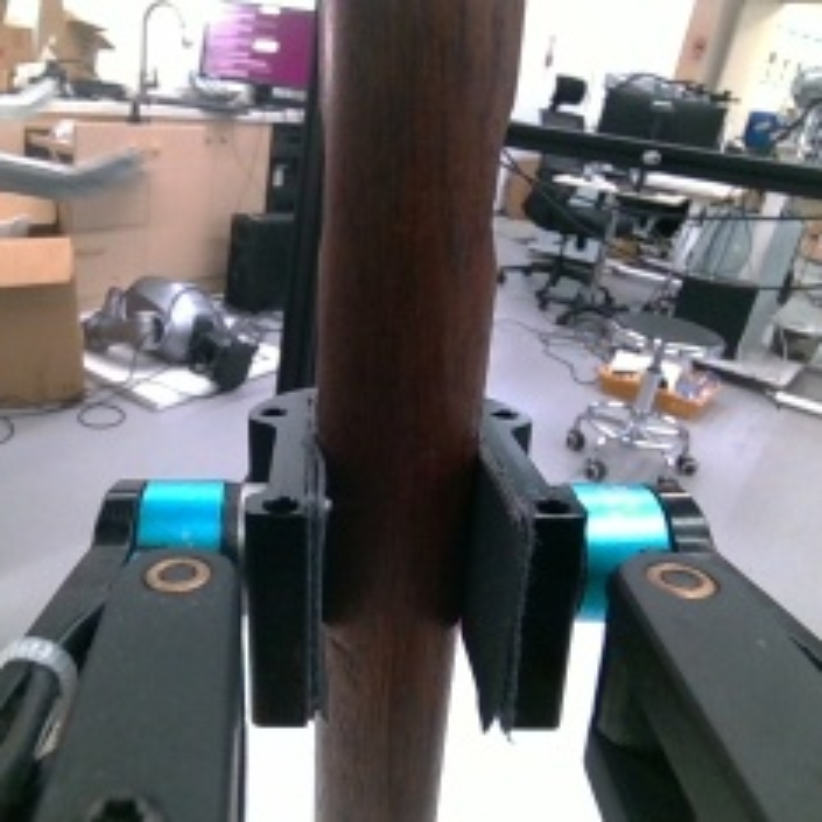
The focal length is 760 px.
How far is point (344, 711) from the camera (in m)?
0.102
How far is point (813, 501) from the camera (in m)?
2.223
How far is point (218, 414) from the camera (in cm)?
237.8
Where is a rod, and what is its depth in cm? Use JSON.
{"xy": [417, 54], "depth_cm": 7.4}
